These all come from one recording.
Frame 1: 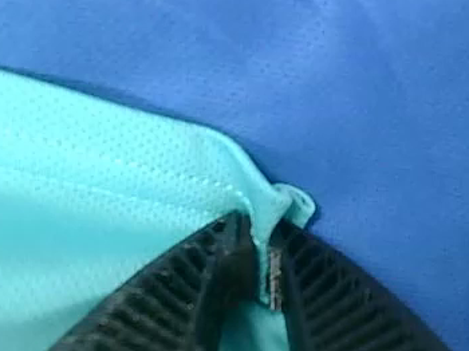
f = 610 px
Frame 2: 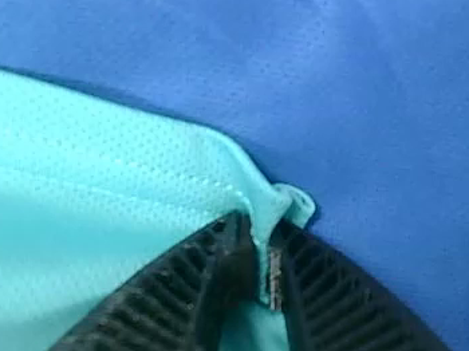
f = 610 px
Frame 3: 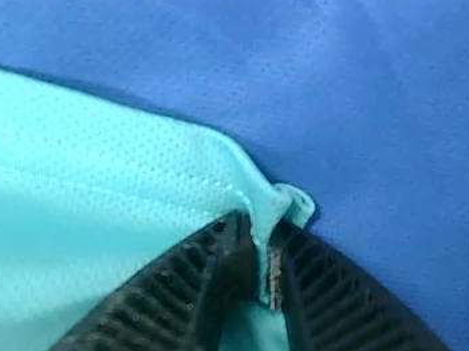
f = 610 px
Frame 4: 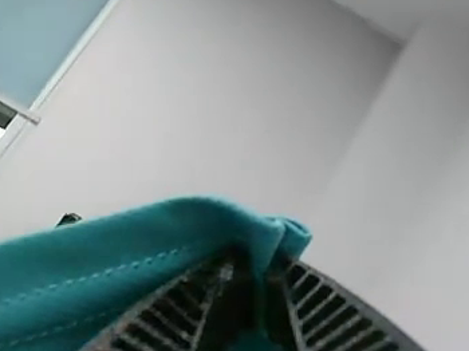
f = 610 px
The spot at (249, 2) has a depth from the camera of 224.2 cm.
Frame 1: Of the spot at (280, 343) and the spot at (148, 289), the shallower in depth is the spot at (148, 289).
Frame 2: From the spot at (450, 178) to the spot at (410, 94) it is 2.0 cm.
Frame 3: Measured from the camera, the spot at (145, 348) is 9.4 cm away.
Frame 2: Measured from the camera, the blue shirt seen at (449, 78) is 11.1 cm away.
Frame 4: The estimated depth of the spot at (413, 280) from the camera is 152.4 cm.
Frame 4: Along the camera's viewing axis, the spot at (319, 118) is 209.6 cm out.
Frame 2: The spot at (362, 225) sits 12.7 cm from the camera.
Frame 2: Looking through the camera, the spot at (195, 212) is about 12.4 cm away.
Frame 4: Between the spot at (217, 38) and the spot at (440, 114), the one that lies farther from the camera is the spot at (217, 38).
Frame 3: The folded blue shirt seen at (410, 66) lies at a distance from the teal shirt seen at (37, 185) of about 7.5 cm.
